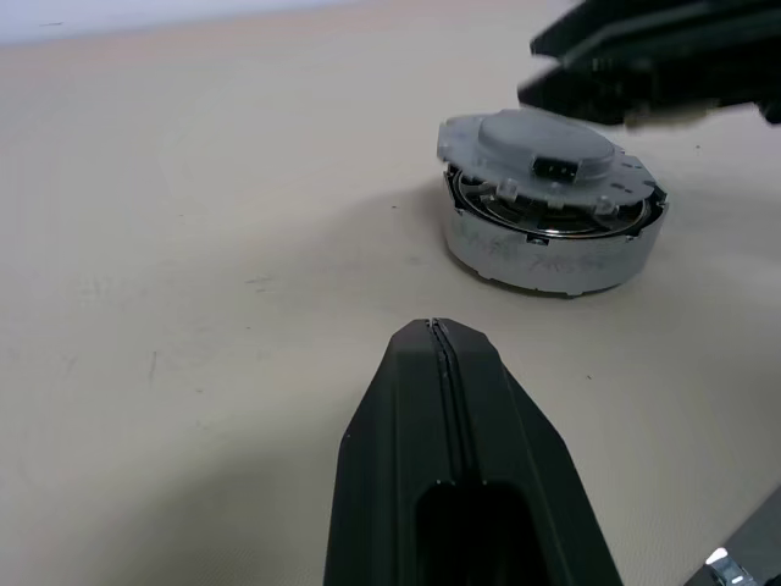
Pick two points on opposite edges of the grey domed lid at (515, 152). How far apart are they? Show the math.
Actual size ≈ 9.0 cm
Endpoints: (438, 139), (652, 177)
Size in the image = √((652 - 438)² + (177 - 139)²) = 217 px
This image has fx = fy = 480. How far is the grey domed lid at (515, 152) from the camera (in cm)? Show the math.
Distance from the camera = focal length × actual size / size in the image = 480 × 9.0 / 217 = 19.9 cm
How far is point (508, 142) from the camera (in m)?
0.19
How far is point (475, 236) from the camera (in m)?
0.19
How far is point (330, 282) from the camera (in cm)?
19.9
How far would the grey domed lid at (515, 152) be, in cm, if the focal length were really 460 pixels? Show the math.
Distance from the camera = focal length × actual size / size in the image = 460 × 9.0 / 217 = 19.1 cm
